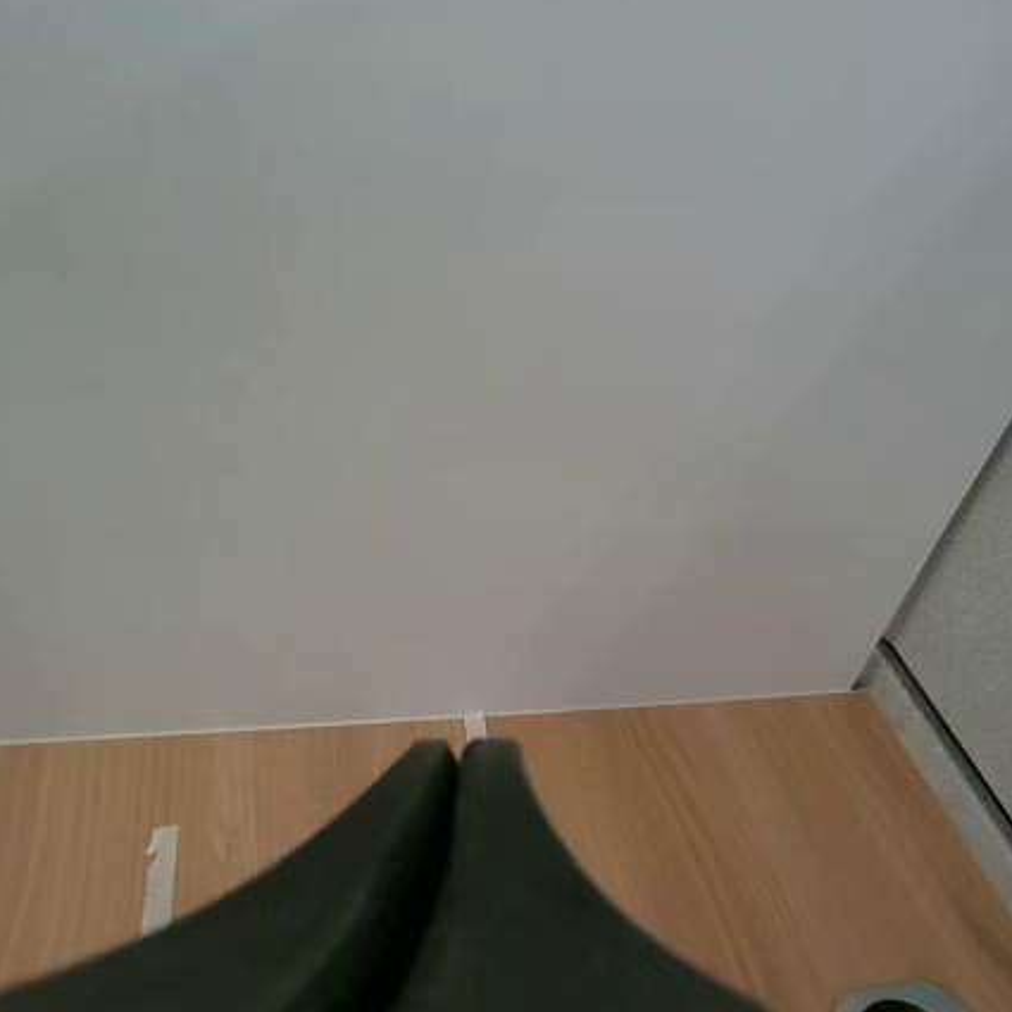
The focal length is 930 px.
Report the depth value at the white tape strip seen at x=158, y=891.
Somewhere near 0.429 m.
